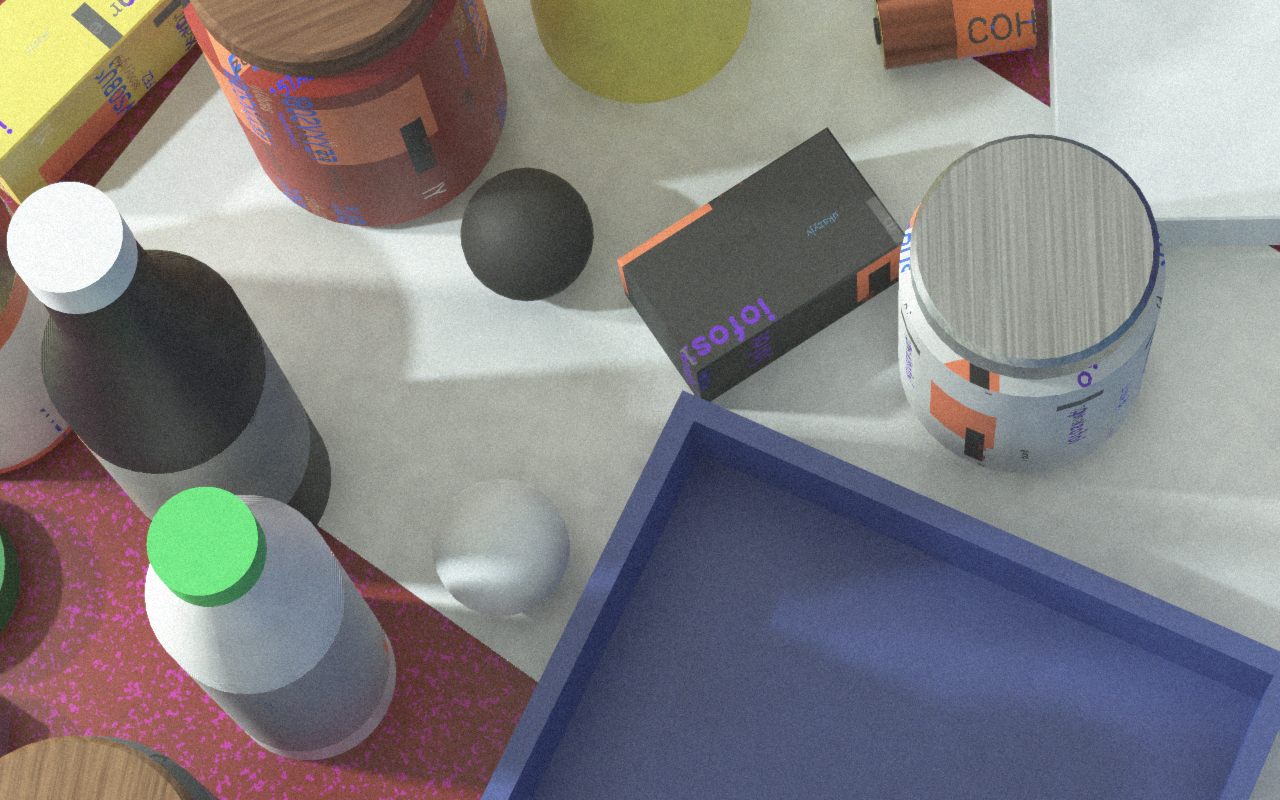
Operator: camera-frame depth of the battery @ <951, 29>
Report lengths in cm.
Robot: Roughly 104.1 cm.
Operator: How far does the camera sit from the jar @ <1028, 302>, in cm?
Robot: 92.4 cm.
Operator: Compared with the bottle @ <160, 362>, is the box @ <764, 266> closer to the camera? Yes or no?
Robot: No
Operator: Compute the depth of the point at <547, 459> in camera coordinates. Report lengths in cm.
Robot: The point at <547, 459> sits about 103.3 cm away.
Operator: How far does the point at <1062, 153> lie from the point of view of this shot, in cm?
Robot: Around 93.6 cm.
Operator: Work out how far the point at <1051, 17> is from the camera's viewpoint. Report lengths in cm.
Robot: Roughly 104.3 cm.
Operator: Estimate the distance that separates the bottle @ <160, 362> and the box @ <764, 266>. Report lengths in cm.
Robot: Somewhere around 22.1 cm.
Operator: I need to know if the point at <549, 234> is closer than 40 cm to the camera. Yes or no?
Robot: No
